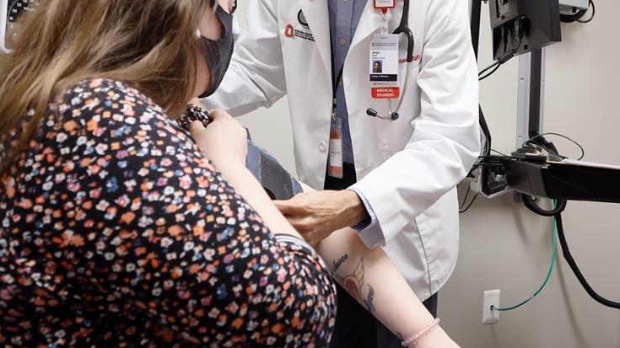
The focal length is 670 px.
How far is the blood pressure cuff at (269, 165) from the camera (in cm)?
100.9
